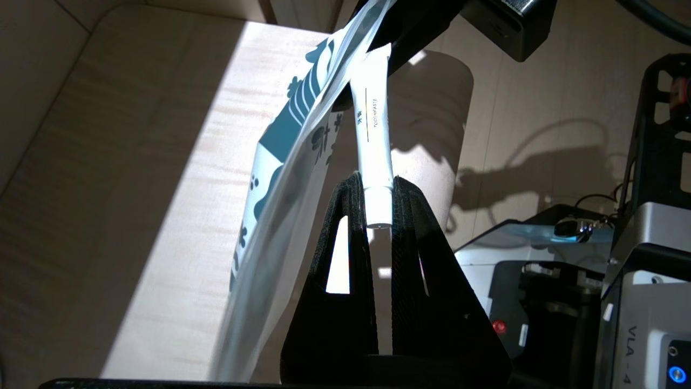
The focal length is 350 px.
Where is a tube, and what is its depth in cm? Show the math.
Location: (368, 81)
Edges: (356, 136), (388, 136)
Size in the image = 388 − 356 = 32 px
Real size ≈ 1.1 cm
Depth = focal length × real size ÷ size in the image = 350 × 1.1 ÷ 32 = 12.0 cm
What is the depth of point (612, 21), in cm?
115.9
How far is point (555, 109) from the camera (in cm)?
108.5
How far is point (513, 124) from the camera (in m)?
1.08
